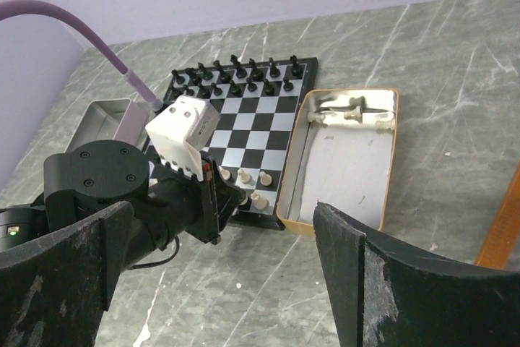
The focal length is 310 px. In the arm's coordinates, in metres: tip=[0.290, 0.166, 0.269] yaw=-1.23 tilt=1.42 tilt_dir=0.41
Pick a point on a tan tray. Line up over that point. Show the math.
Tan tray: at (351, 144)
Spot straight below the gripper: (315, 296)
Gap right in the picture ≈ 0.072 m
Gap up in the picture ≈ 0.189 m
Picture right, in the arm's axes = (cos(yaw), sin(yaw)) = (cos(-1.23), sin(-1.23)) = (0.334, -0.942)
Picture up, in the arm's axes = (-sin(yaw), cos(yaw)) = (0.942, 0.334)
Move = gap right · picture right + gap up · picture up = 0.072 · (0.334, -0.942) + 0.189 · (0.942, 0.334) = (0.202, -0.005) m
New position = tip + move = (0.290, 0.166) + (0.202, -0.005) = (0.492, 0.161) m
Length of the move = √(0.202² + (-0.005)²) = 0.202 m
Lined up already (within 0.02 m)? 0.202 ≥ 0.02, so no
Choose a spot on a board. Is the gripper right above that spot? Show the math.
Board: at (247, 144)
Spot straight below the gripper: (315, 296)
Gap right in the picture ≈ -0.071 m
Gap up in the picture ≈ 0.215 m
Picture right, in the arm's axes = (cos(yaw), sin(yaw)) = (cos(-1.23), sin(-1.23)) = (0.334, -0.942)
Picture up, in the arm's axes = (-sin(yaw), cos(yaw)) = (0.942, 0.334)
Move = gap right · picture right + gap up · picture up = -0.071 · (0.334, -0.942) + 0.215 · (0.942, 0.334) = (0.179, 0.139) m
New position = tip + move = (0.290, 0.166) + (0.179, 0.139) = (0.469, 0.305) m
Length of the move = √(0.179² + 0.139²) = 0.227 m
Lined up (within 0.02 m)? 0.227 ≥ 0.02, so no
